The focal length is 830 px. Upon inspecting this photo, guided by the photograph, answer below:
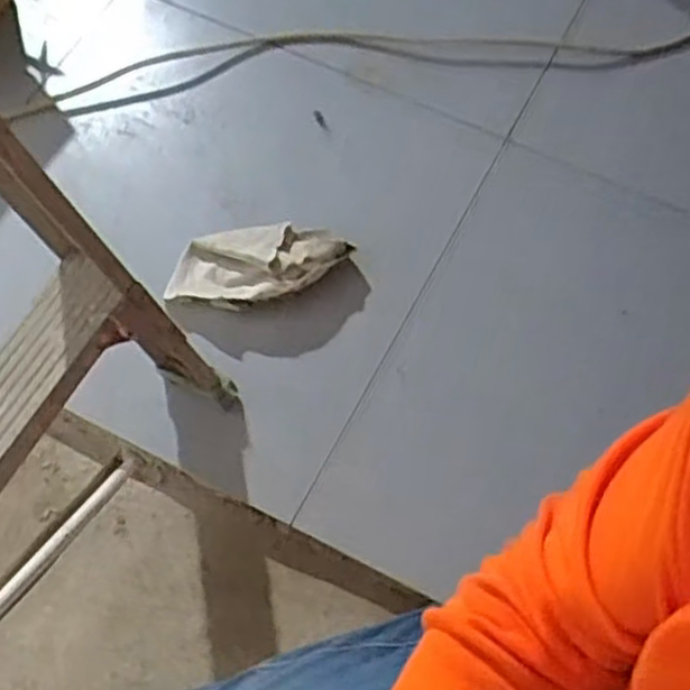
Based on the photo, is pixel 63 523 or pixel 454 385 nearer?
pixel 63 523

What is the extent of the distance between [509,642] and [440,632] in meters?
0.035

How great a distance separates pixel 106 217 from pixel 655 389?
742 millimetres

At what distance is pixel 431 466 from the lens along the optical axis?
0.961m

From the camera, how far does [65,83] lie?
3.905 feet

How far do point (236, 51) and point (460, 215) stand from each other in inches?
15.12

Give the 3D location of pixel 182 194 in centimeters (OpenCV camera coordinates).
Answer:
(-21.1, -19.1, 109.4)

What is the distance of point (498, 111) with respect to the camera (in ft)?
3.864

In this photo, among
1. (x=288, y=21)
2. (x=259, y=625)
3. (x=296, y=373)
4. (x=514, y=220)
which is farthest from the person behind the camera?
(x=288, y=21)

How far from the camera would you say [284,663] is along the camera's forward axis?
58.4 cm

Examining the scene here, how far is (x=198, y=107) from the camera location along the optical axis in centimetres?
111.9

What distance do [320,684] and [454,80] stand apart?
864mm

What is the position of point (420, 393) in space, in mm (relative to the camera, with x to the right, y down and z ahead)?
(90, 60, 1005)

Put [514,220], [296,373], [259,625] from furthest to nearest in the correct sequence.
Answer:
1. [514,220]
2. [296,373]
3. [259,625]

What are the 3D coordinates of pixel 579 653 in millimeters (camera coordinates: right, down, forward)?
(113, 148, 387)

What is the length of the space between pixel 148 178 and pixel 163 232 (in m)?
0.070

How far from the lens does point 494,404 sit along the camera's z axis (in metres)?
1.023

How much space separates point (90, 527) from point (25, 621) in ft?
0.393

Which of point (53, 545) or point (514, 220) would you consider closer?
point (53, 545)

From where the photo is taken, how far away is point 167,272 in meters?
1.145

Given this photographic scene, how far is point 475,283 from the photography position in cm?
105.6

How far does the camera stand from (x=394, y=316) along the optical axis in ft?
3.407

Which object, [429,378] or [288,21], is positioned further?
[288,21]
